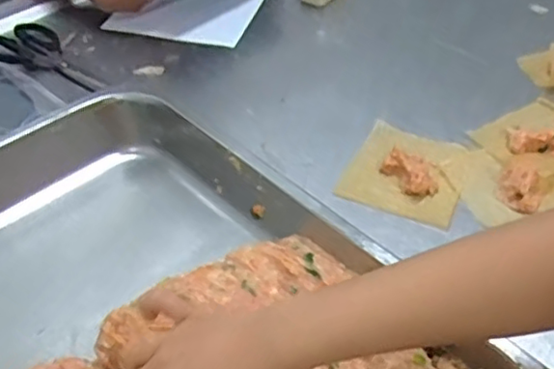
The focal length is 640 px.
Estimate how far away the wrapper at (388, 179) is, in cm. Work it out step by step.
Opposite edges: (348, 164), (459, 199)
Real size ≈ 11.7 cm
Apparent size = √((459 - 348)² + (199 - 164)²) = 116 px
Distance = focal length · real size / apparent size = 640 · 11.7 / 116 = 64.6 cm
